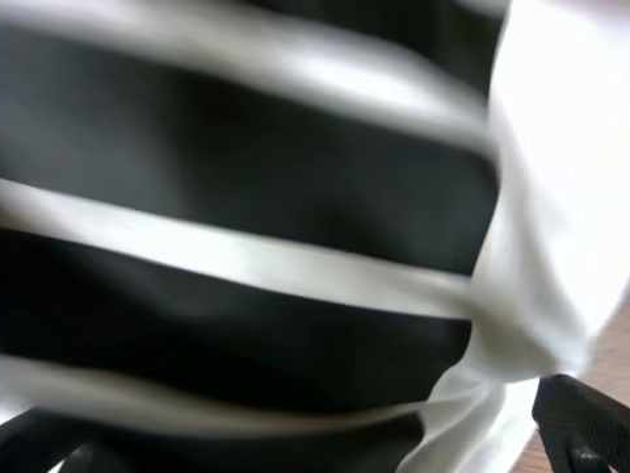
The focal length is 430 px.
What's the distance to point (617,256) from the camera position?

0.104 meters

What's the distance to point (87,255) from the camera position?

0.121 meters

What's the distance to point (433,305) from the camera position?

0.116 meters

